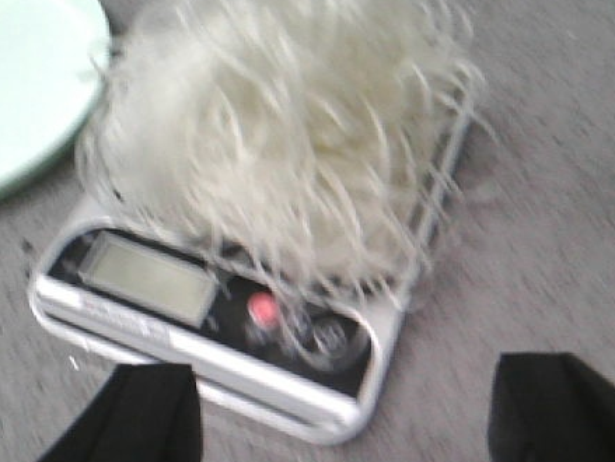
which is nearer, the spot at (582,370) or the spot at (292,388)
spot at (582,370)
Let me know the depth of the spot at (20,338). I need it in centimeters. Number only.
30.2
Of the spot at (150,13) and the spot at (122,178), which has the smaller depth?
spot at (122,178)
